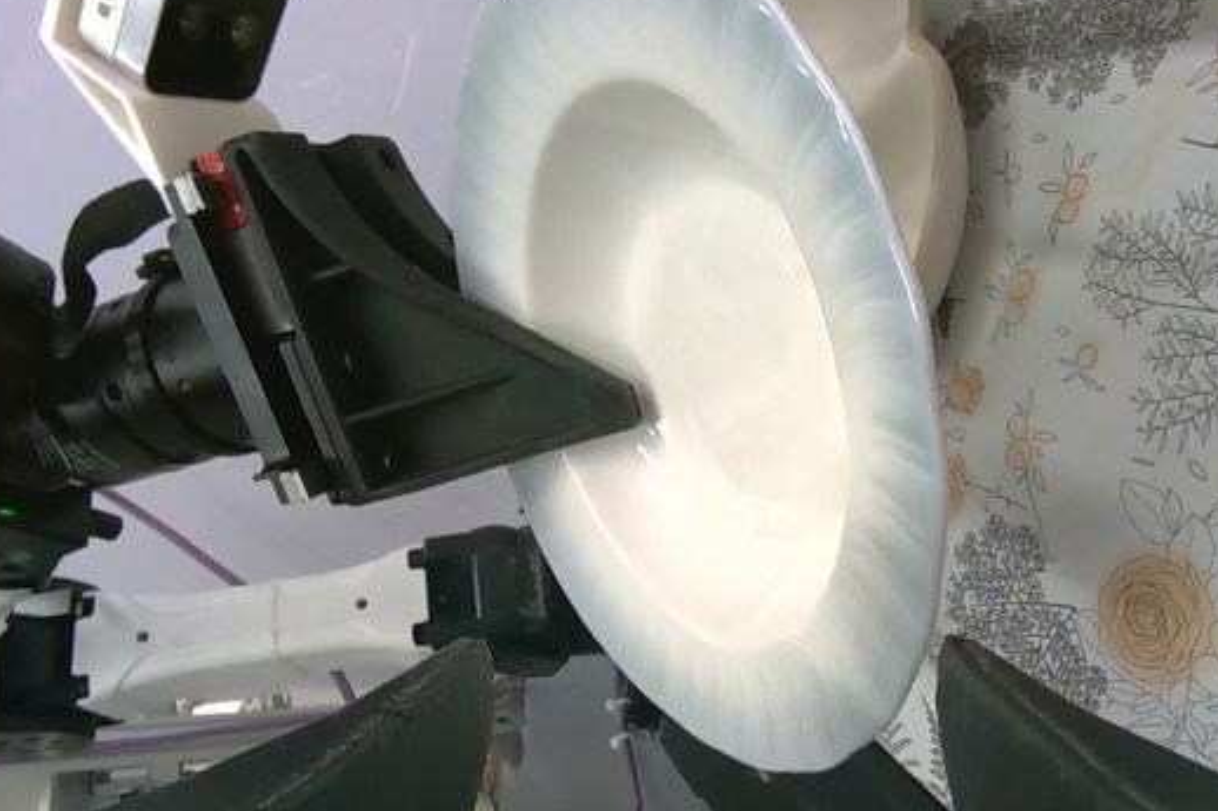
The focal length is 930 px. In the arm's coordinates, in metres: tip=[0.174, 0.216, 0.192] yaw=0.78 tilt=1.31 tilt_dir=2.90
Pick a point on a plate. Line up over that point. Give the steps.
Plate: pixel (666, 198)
Spot straight below the gripper: (876, 656)
Error right in the picture ≈ -0.054 m
Error up in the picture ≈ 0.104 m
Picture right, in the arm's axes = (cos(yaw), sin(yaw)) = (cos(0.78), sin(0.78)) = (0.711, 0.703)
Picture up, in the arm's axes = (-sin(yaw), cos(yaw)) = (-0.703, 0.711)
Move = error right × picture right + error up × picture up = -0.054 × (0.711, 0.703) + 0.104 × (-0.703, 0.711) = (-0.112, 0.036) m
Goal = tip + move = (0.174, 0.216) + (-0.112, 0.036) = (0.062, 0.252) m
Length of the move = √((-0.112)² + 0.036²) = 0.118 m
Lined up already (within 0.02 m)? 0.118 ≥ 0.02, so no
